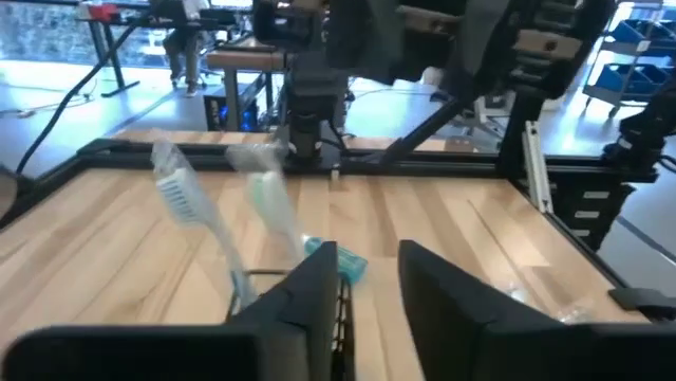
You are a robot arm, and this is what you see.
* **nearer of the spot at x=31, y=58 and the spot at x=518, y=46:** The spot at x=518, y=46.
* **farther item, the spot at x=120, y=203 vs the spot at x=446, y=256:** The spot at x=120, y=203.
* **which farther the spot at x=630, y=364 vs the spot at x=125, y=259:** The spot at x=125, y=259.
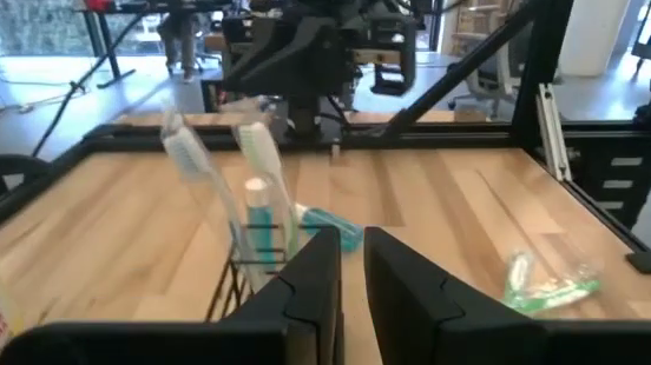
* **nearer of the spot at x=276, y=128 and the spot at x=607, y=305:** The spot at x=607, y=305.
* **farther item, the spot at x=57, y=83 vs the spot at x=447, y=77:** The spot at x=57, y=83.
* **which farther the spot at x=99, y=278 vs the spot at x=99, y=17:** The spot at x=99, y=17.
